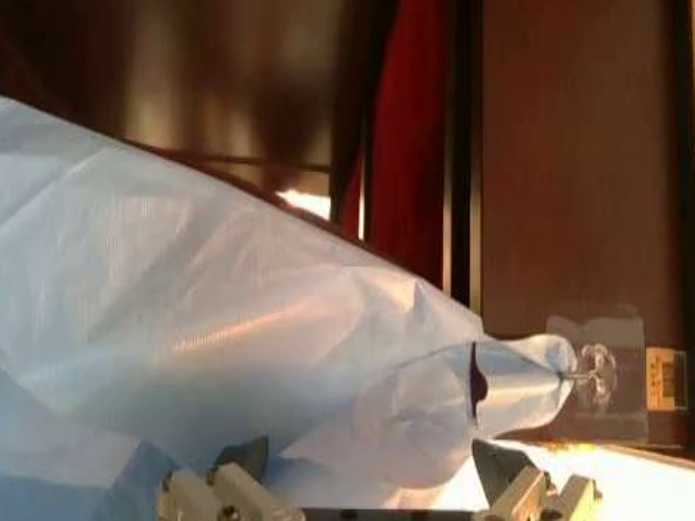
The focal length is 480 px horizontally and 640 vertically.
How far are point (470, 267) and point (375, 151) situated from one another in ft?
1.651

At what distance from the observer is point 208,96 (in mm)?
941

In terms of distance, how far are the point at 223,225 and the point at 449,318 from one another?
0.376 feet

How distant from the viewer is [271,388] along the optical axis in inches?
9.01

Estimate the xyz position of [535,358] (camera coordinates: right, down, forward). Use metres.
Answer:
(0.097, 0.038, 0.245)

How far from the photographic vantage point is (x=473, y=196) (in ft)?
0.898

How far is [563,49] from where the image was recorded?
29.3 centimetres

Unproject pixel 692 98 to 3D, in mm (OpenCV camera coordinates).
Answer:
(202, -71, 283)

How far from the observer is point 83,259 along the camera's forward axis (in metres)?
0.217

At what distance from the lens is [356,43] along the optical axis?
75.9 cm

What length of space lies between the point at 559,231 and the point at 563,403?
0.072m

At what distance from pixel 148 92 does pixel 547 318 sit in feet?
2.861

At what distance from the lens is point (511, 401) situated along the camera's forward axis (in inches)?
9.38

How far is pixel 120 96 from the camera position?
0.954m

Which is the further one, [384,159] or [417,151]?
[384,159]

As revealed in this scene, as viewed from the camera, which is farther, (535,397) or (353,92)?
(353,92)

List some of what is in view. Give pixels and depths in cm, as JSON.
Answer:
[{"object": "garbage bag", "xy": [165, 318], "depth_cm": 21.9}]

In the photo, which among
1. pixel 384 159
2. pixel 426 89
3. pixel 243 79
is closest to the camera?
pixel 426 89
